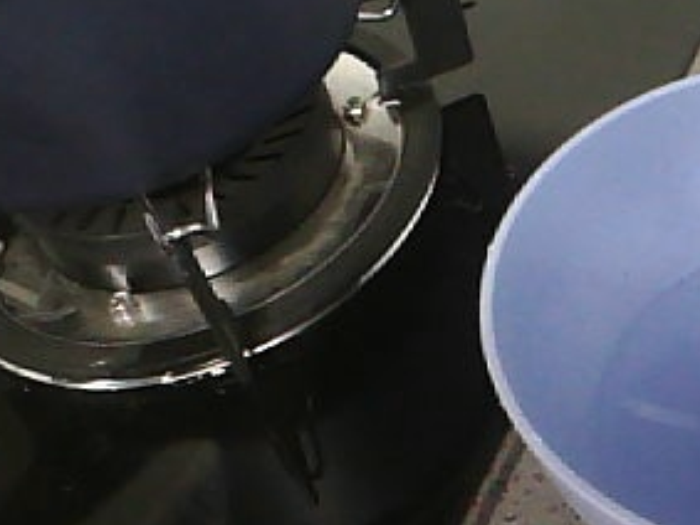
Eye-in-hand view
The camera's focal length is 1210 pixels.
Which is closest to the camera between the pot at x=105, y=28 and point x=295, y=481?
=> The closer one is the pot at x=105, y=28.
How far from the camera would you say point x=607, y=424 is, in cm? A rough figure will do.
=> The depth is 31 cm.
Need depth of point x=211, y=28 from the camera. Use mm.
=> Close to 318 mm.
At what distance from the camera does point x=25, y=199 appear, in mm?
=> Estimated at 342 mm.
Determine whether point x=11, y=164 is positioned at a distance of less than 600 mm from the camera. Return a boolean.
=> True
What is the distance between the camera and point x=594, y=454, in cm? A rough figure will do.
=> It's 31 cm away.
